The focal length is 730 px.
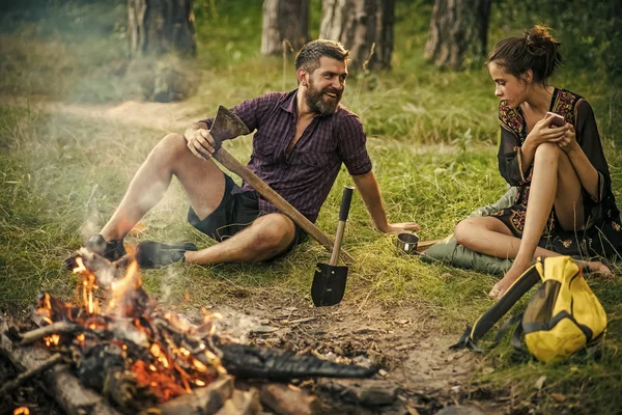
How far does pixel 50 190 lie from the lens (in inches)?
213

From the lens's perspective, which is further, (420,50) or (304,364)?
(420,50)

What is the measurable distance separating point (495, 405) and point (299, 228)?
1805mm

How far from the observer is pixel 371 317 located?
3959 millimetres

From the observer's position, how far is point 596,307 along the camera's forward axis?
3322 mm

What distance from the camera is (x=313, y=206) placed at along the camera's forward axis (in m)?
4.48

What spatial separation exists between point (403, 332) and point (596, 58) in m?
5.94

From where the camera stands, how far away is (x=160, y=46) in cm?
834

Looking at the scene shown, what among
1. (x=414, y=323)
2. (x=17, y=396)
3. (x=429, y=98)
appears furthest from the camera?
(x=429, y=98)

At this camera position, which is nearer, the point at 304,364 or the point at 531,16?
the point at 304,364

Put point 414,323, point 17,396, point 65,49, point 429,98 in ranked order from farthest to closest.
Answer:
point 65,49 → point 429,98 → point 414,323 → point 17,396

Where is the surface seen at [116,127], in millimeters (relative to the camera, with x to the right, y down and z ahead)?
(-1813, -749, 6766)

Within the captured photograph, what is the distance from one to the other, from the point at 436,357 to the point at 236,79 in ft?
17.9

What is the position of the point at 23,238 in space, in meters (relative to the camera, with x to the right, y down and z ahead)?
(-1.85, 0.20, 4.67)

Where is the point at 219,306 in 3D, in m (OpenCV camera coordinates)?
(-0.51, 0.55, 4.04)

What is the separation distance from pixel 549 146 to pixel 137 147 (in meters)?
3.62

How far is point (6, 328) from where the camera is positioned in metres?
3.22

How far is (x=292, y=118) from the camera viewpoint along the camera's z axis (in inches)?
173

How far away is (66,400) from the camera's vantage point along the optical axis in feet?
9.20

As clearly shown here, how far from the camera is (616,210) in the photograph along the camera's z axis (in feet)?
13.9

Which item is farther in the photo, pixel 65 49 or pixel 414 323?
pixel 65 49

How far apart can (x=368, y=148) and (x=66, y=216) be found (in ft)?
8.58

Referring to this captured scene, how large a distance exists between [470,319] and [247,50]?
266 inches
